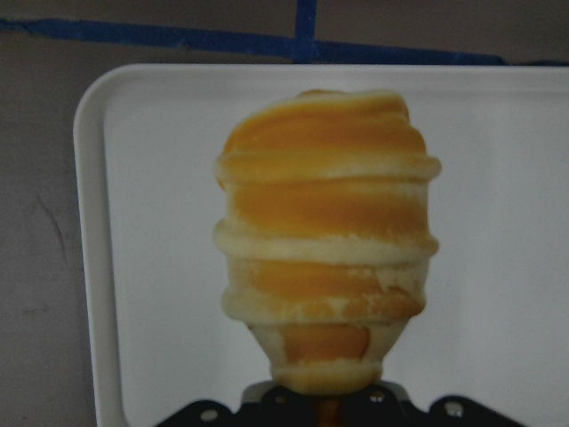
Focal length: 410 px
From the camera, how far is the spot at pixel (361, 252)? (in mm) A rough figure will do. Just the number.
103
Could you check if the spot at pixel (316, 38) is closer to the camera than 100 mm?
no
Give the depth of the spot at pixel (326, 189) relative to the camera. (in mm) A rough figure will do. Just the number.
104
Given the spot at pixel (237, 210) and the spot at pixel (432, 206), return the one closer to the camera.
spot at pixel (237, 210)
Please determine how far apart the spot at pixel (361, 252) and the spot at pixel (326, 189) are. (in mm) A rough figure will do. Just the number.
18
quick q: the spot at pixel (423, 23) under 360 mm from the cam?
yes
